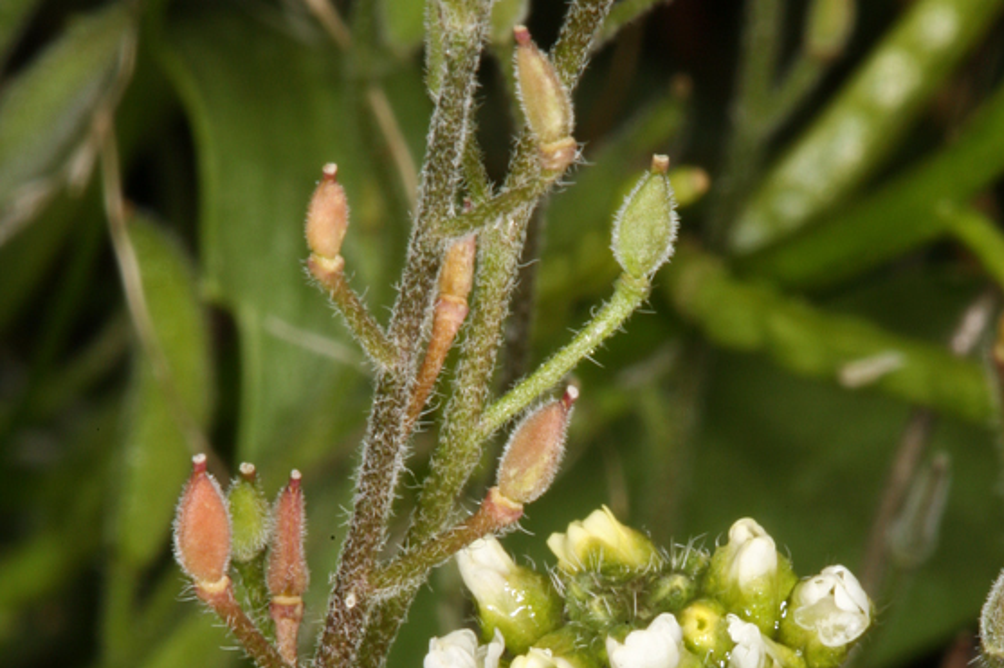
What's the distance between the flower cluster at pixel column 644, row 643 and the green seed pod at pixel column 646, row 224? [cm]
1.1 centimetres.
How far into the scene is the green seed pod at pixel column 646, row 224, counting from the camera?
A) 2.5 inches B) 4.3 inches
A)
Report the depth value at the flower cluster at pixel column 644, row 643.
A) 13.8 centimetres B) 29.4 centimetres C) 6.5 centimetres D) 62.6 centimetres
C)
